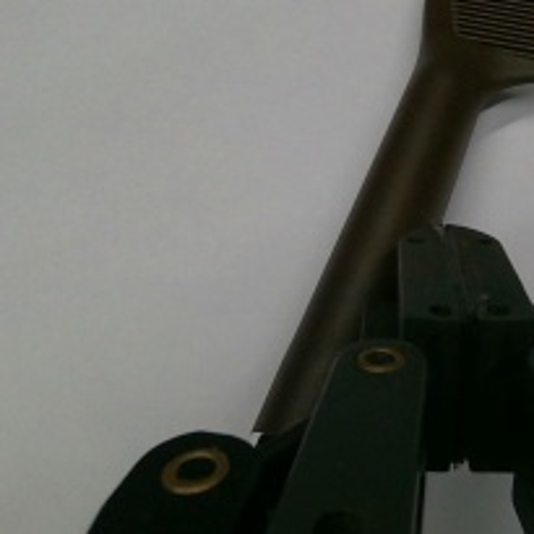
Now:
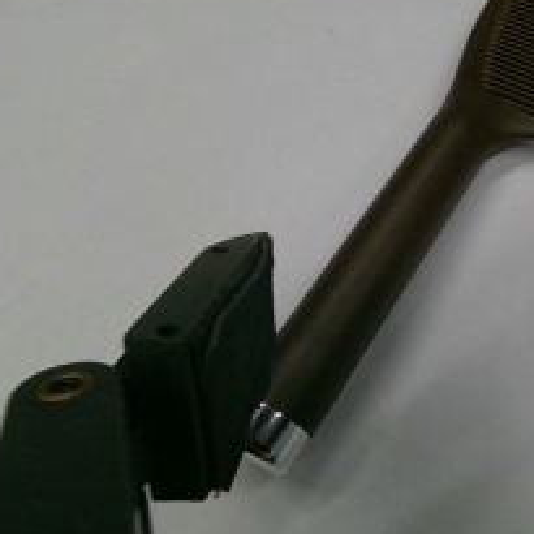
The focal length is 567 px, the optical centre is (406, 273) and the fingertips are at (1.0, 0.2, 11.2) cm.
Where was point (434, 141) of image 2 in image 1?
[423, 99]
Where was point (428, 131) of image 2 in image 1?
[409, 93]
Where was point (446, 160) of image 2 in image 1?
[441, 115]
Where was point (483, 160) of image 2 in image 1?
[478, 112]
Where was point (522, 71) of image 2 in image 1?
[494, 15]
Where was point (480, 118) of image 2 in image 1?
[465, 68]
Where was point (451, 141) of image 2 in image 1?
[443, 95]
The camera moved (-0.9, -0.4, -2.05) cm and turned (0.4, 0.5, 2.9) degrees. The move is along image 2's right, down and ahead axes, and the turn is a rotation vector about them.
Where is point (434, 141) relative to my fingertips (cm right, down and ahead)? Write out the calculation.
In image 1: (423, 99)
Lens distortion: small
Corrected for the turn = (423, 99) rotated by (-0.4, -0.5, -2.9) degrees = (409, 103)
Shift in y = 103 − 141 = -38 px
Pixels from centre = 103 − 273 = -170 px
Depth = (focal length × move down − pixels from centre × move ahead) ÷ shift = (567 × (-0.4) − (-170) × (-2.05)) ÷ (-38) = (-226.8 − 348.5) ÷ (-38) = -575.3 ÷ (-38) = 15.1 cm
Right of the camera = (x − centre x) × depth ÷ focal length = (434 − 406) × 15.1 ÷ 567 = 0.7 cm
Down from the camera = (y − centre y) × depth ÷ focal length = (141 − 273) × 15.1 ÷ 567 = -3.5 cm
From the fingertips = (right, down, depth) − fingertips = (0.7, -3.5, 15.1) − (1.0, 0.2, 11.2) = (-0.3, -3.7, 3.9) cm
Between the fingers? no
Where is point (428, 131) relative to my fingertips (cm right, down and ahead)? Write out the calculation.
In image 1: (409, 93)
Lens distortion: small
Corrected for the turn = (409, 93) rotated by (-0.4, -0.5, -2.9) degrees = (395, 98)
Shift in x = 395 − 428 = -33 px
Pixels from centre = 395 − 406 = -11 px
Depth = (focal length × move right − pixels from centre × move ahead) ÷ shift = (567 × (-0.9) − (-11) × (-2.05)) ÷ (-33) = (-510.3 − 22.55) ÷ (-33) = -532.85 ÷ (-33) = 16.1 cm
Right of the camera = (x − centre x) × depth ÷ focal length = (428 − 406) × 16.1 ÷ 567 = 0.6 cm
Down from the camera = (y − centre y) × depth ÷ focal length = (131 − 273) × 16.1 ÷ 567 = -4.0 cm
From the fingertips = (right, down, depth) − fingertips = (0.6, -4.0, 16.1) − (1.0, 0.2, 11.2) = (-0.4, -4.2, 4.9) cm
Between the fingers? no
